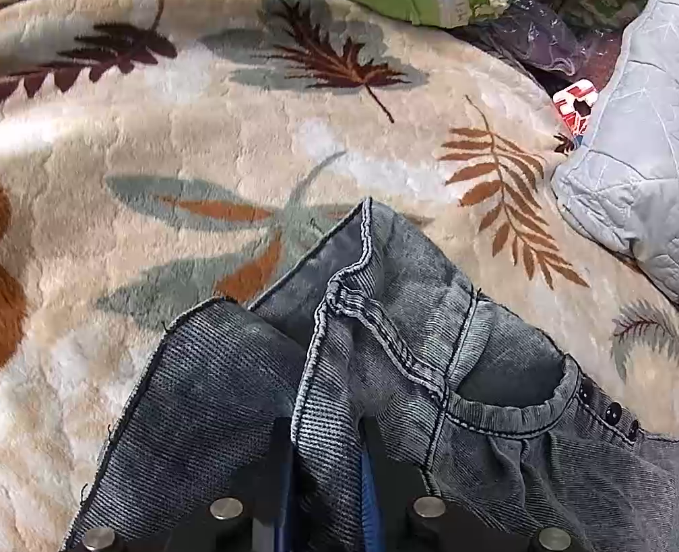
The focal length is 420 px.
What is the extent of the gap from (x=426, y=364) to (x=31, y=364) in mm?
147

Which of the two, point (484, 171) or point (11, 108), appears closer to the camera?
point (11, 108)

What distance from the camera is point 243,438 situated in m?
0.111

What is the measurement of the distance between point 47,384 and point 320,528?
0.343 feet

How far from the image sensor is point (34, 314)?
0.405ft

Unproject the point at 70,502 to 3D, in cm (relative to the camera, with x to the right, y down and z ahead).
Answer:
(-8.8, 7.2, 9.9)

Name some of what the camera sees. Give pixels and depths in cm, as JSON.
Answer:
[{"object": "cream leaf-patterned blanket", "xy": [52, 143], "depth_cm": 15.0}]

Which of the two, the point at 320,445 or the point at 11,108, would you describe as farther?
the point at 11,108

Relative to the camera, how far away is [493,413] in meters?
0.158

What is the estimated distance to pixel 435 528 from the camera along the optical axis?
0.065 m

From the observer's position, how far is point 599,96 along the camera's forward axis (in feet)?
1.049

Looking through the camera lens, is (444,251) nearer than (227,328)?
No

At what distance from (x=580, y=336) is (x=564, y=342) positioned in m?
0.025

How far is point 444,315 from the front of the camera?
0.173 metres

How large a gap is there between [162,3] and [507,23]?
365 mm

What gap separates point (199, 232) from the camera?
0.174 metres

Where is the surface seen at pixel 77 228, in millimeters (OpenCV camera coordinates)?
(-110, -23, 149)

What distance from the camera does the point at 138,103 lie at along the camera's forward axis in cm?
19.1
